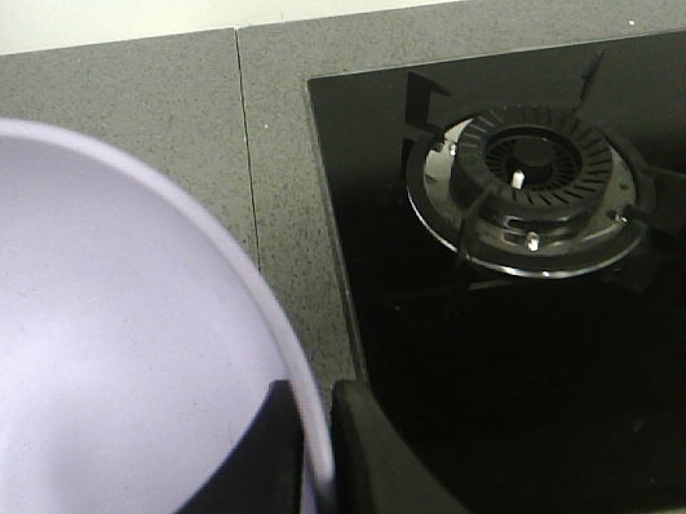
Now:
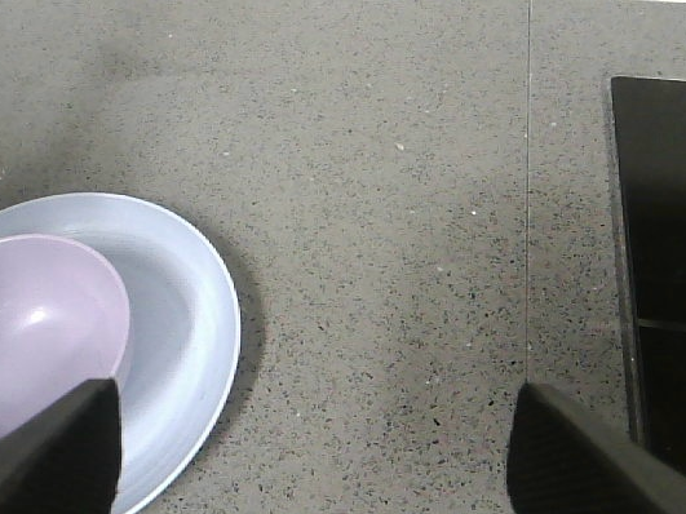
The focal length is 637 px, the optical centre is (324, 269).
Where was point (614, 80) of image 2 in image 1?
[309, 82]
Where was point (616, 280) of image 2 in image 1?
[328, 235]
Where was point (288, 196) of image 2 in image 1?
hidden
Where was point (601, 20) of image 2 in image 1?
[295, 38]
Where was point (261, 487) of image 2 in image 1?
hidden
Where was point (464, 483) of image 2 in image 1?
hidden
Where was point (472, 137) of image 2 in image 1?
[200, 150]
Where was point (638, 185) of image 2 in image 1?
[337, 158]
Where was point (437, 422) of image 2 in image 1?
hidden
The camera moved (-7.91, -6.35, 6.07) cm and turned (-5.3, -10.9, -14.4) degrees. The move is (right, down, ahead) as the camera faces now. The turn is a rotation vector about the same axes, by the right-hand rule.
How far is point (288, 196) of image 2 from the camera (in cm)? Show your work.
Same point in image 1: hidden, so can't triangulate
Estimated depth ≈ 45.8 cm
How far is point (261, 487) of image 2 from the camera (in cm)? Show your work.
Same point in image 1: hidden, so can't triangulate
Estimated depth ≈ 34.5 cm
